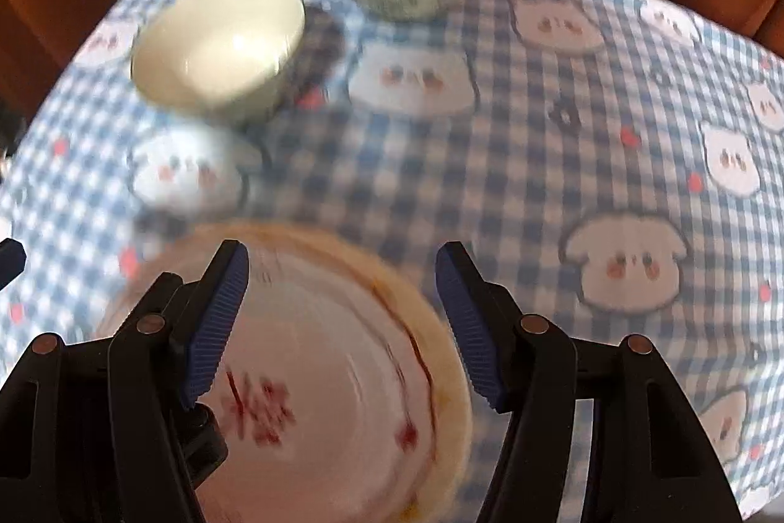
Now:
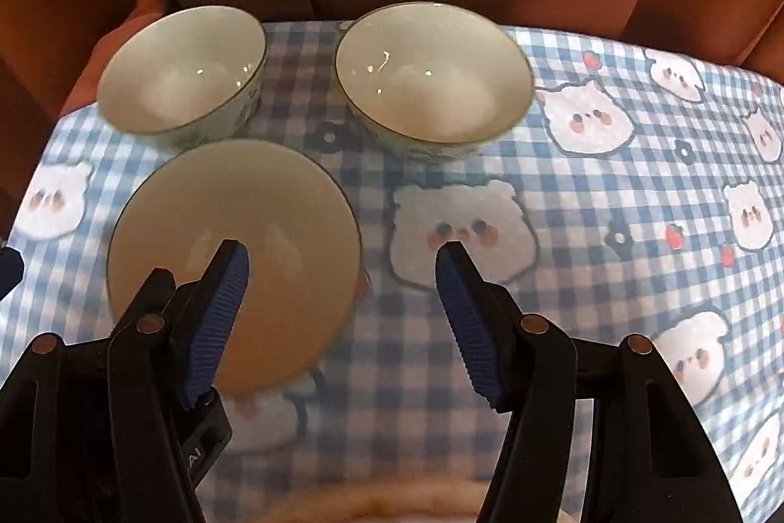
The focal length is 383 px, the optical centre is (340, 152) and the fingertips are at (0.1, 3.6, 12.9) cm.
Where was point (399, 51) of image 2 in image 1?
out of view
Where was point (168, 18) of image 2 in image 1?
out of view
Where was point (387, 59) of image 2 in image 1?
out of view
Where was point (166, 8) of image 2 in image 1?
out of view
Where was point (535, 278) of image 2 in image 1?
[470, 122]
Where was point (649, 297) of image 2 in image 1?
[591, 177]
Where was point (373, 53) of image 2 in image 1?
out of view
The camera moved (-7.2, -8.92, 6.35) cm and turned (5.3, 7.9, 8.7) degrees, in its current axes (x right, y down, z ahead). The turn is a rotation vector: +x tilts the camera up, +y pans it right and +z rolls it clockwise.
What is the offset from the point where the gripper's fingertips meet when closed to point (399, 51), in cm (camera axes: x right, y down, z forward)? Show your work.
In image 1: out of view, so can't triangulate
Estimated depth ≈ 26.5 cm
Right of the camera ≈ 4.2 cm
Down from the camera ≈ -7.2 cm
Offset = (right, down, depth) - fingertips = (4.2, -7.2, 26.5) - (0.1, 3.6, 12.9) = (4.1, -10.8, 13.6) cm
Between the fingers? no
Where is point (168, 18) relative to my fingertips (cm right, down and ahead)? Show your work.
In image 1: out of view, so can't triangulate
Estimated depth ≈ 26.8 cm
Right of the camera ≈ -13.7 cm
Down from the camera ≈ -10.7 cm
Offset = (right, down, depth) - fingertips = (-13.7, -10.7, 26.8) - (0.1, 3.6, 12.9) = (-13.8, -14.3, 13.9) cm
Between the fingers? no
